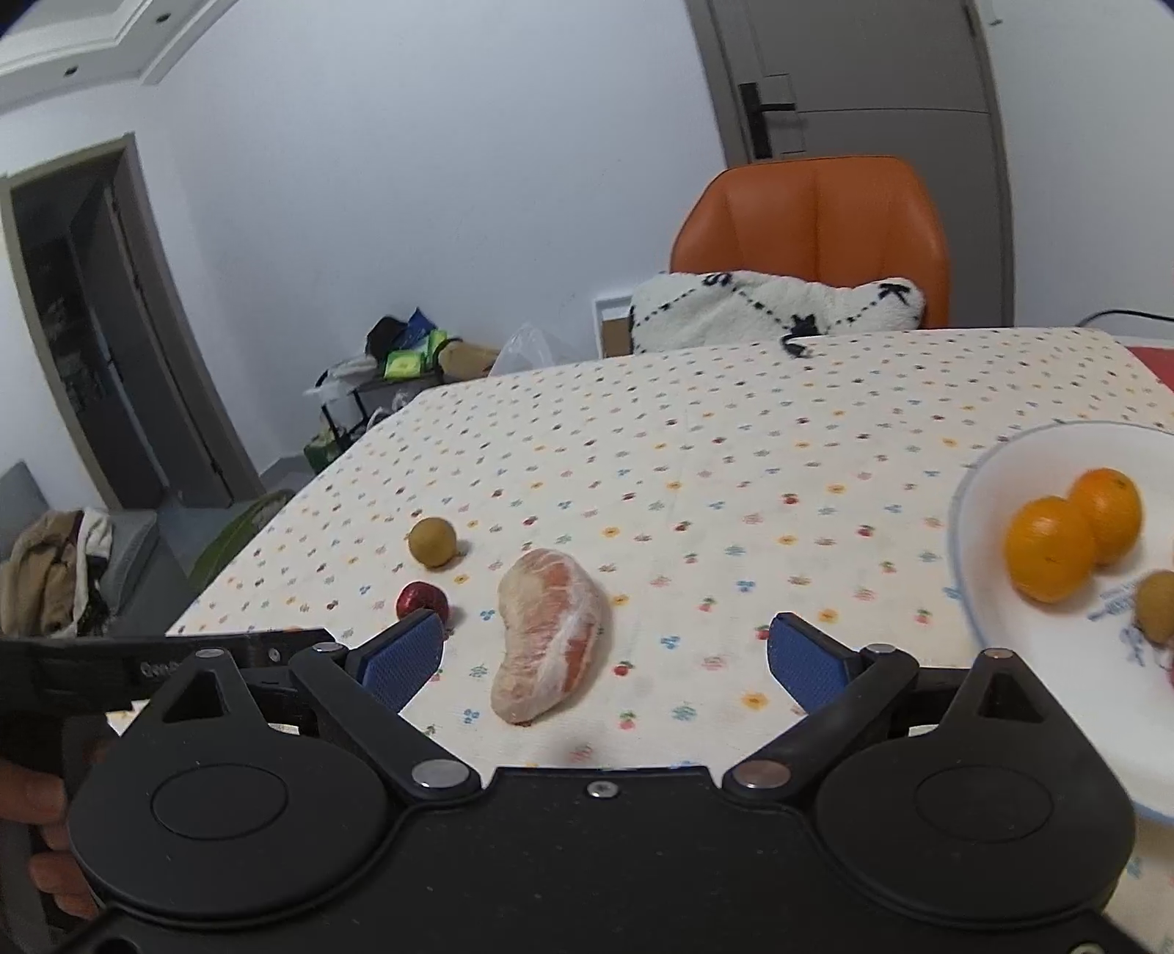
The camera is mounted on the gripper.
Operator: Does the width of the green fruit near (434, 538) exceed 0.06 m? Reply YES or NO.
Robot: NO
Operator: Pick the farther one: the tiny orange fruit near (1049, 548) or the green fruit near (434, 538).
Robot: the green fruit
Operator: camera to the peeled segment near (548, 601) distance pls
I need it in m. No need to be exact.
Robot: 0.21 m
